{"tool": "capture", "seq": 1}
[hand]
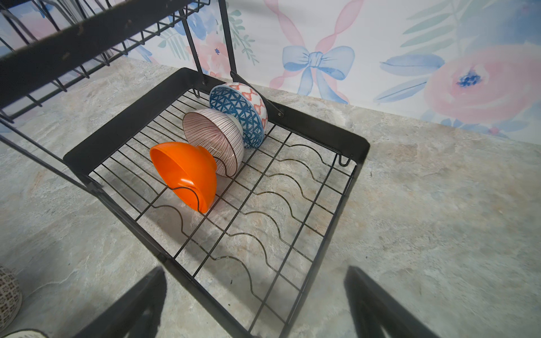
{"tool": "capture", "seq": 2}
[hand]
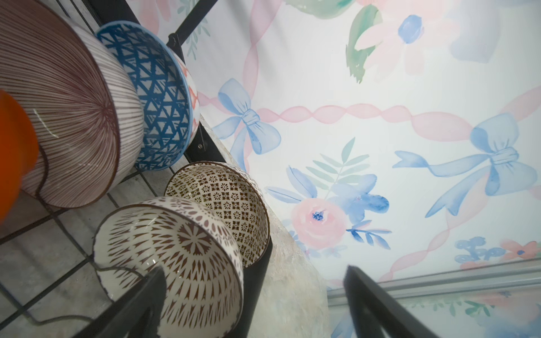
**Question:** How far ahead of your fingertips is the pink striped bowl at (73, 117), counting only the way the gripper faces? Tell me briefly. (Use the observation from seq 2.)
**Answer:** 9.3 centimeters ahead.

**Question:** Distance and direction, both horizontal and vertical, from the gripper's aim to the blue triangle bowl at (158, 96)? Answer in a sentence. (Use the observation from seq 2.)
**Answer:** That's 10.7 centimeters left and 6.0 centimeters up.

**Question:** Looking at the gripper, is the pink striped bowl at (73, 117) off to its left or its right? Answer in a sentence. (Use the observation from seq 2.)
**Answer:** I'd say left.

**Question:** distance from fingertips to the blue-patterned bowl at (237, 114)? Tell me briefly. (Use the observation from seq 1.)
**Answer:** About 24.7 centimeters.

